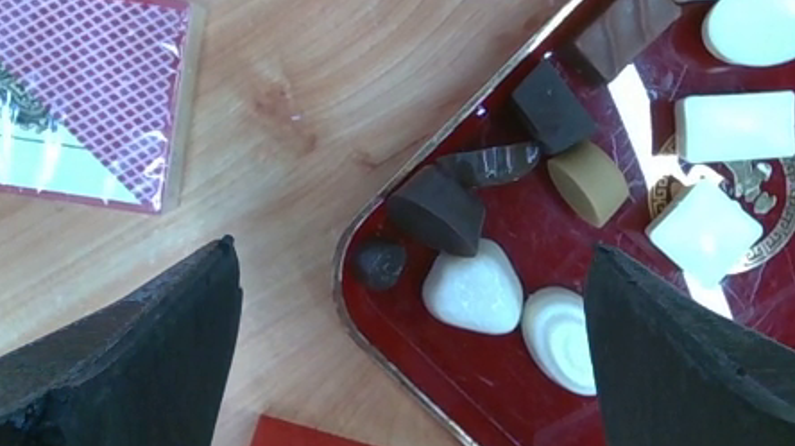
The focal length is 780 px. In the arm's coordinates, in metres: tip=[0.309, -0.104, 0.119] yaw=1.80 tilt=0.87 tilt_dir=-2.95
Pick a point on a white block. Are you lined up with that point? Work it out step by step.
White block: at (735, 126)
Spot straight below the gripper: (400, 220)
Error right in the picture ≈ 0.106 m
Error up in the picture ≈ 0.030 m
Picture right, in the arm's axes = (cos(yaw), sin(yaw)) = (cos(1.80), sin(1.80)) = (-0.227, 0.974)
Picture up, in the arm's axes = (-sin(yaw), cos(yaw)) = (-0.974, -0.227)
Move = error right × picture right + error up × picture up = 0.106 × (-0.227, 0.974) + 0.030 × (-0.974, -0.227) = (-0.053, 0.096) m
Goal = tip + move = (0.309, -0.104) + (-0.053, 0.096) = (0.256, -0.008) m
Length of the move = √((-0.053)² + 0.096²) = 0.110 m
Lined up (within 0.02 m)? 0.110 ≥ 0.02, so no
